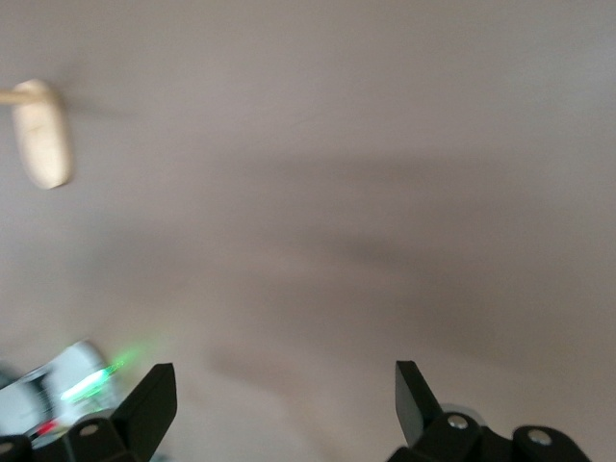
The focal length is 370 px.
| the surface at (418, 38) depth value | 397mm. |
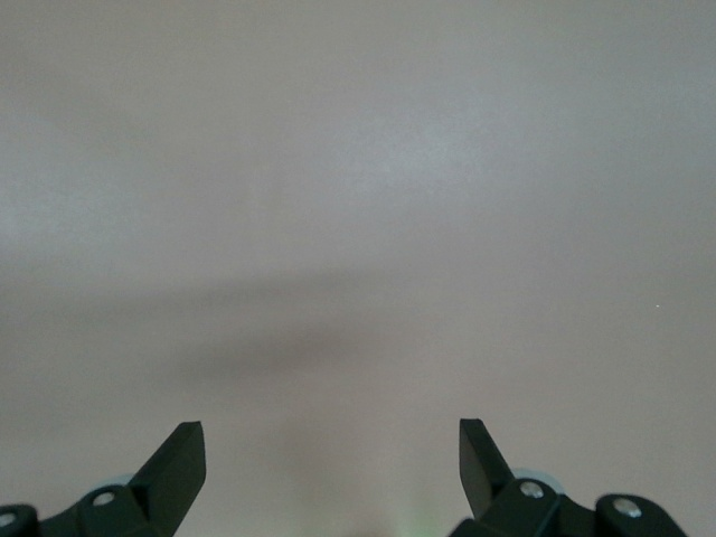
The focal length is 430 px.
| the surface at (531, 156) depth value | 590mm. |
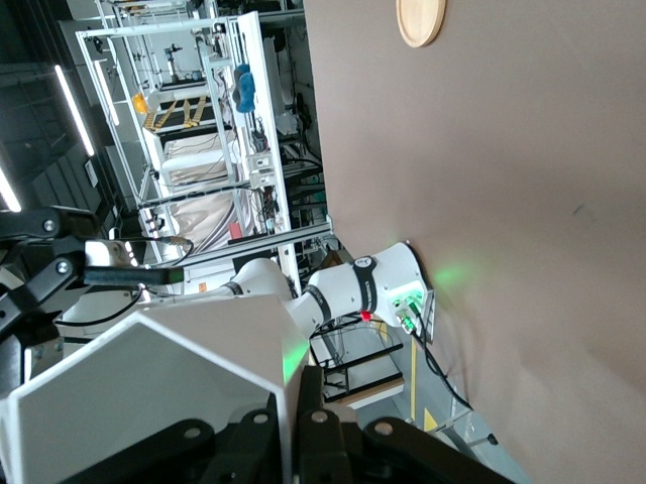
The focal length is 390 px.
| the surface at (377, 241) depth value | 1147mm. |
